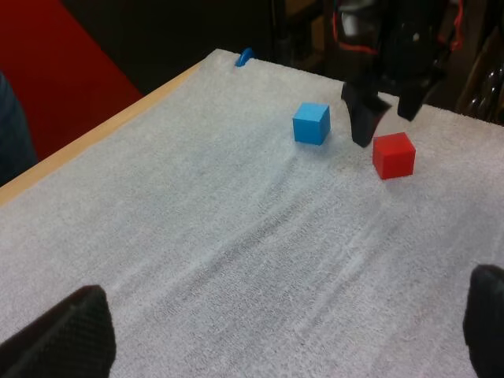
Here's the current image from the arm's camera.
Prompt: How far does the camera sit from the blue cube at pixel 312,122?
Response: approx. 60.8 cm

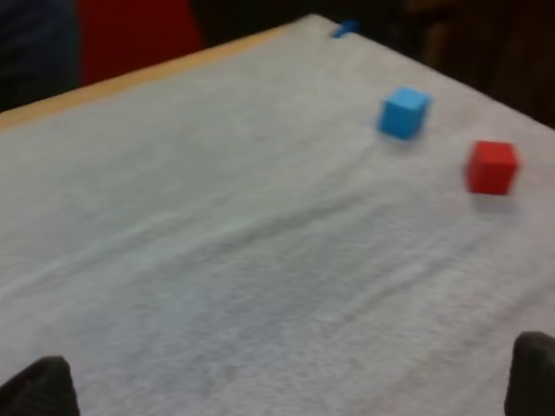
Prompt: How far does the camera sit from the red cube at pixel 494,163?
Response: approx. 55.5 cm

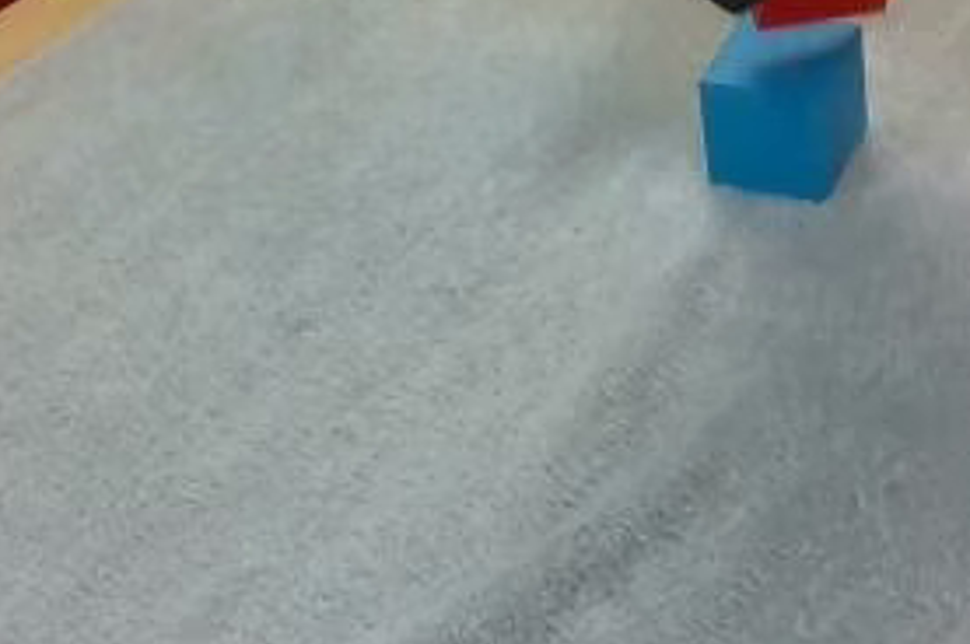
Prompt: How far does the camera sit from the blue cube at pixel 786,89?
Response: approx. 61.1 cm

